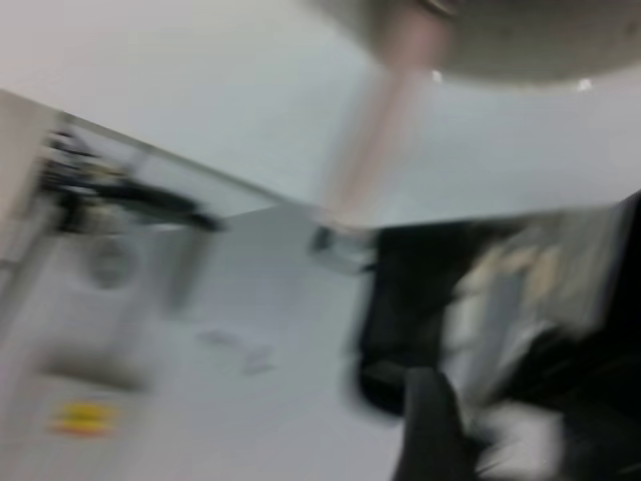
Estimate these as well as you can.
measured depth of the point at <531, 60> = 0.31 meters
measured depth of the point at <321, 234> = 3.10 meters
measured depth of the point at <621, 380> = 0.94 meters
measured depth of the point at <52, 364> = 2.80 meters
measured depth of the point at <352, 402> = 2.99 meters
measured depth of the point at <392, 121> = 0.44 meters
